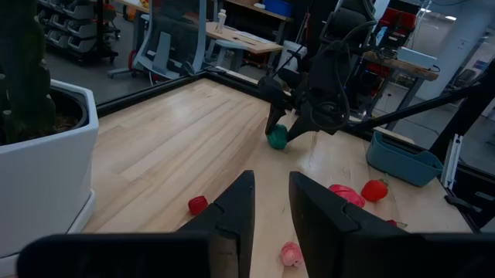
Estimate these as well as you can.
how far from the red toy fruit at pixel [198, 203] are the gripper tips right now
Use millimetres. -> Looks like 238 mm.
